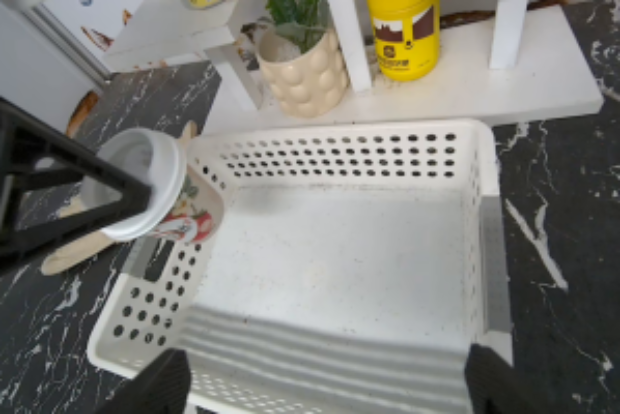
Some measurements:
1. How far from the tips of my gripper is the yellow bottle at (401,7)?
~0.306 m
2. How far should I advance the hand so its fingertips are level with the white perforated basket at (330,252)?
~0.186 m
